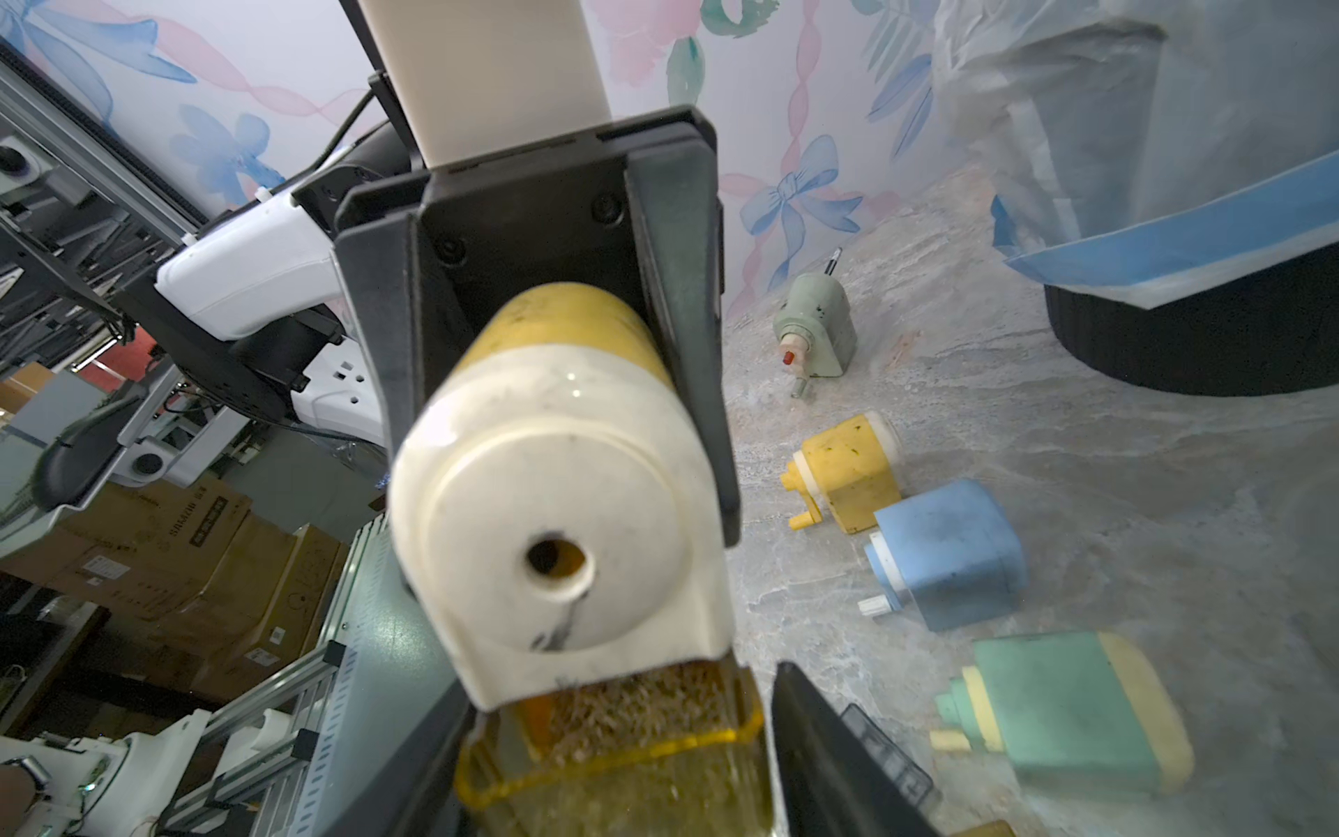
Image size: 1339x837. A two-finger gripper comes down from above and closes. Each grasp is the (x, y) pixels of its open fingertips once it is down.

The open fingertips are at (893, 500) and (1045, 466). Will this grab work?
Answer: No

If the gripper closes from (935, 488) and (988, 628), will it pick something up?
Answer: Yes

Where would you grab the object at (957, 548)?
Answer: [[863, 541], [1013, 510]]

